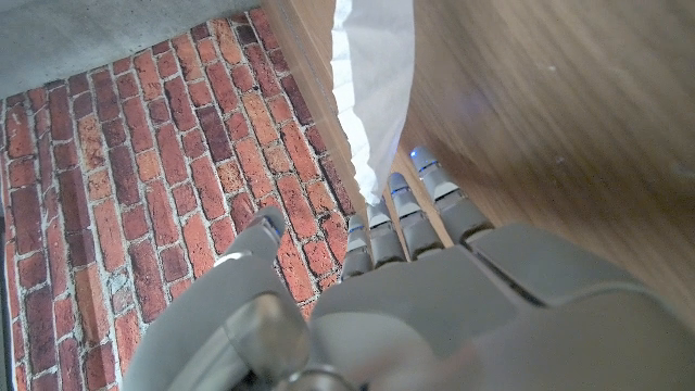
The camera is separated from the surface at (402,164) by 25 cm.
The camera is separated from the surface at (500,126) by 12 cm.
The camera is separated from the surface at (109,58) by 81 cm.
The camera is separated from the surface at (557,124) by 10 cm.
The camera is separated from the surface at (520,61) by 10 cm.
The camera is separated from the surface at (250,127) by 74 cm.
